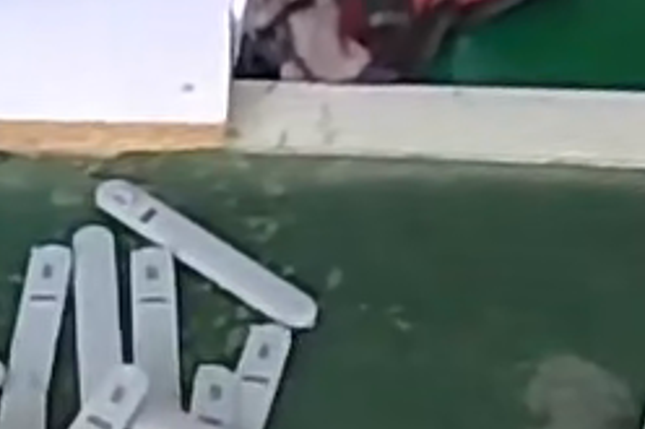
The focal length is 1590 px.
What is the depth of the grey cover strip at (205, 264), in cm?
56.4
